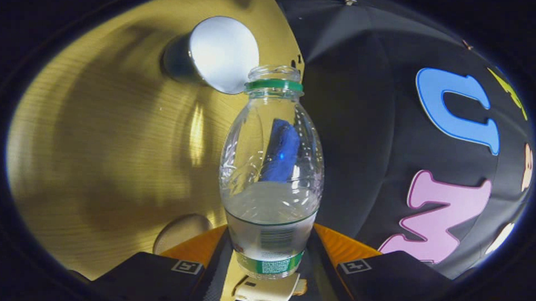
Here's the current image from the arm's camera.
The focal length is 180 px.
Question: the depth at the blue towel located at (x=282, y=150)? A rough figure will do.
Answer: Approximately 0.09 m

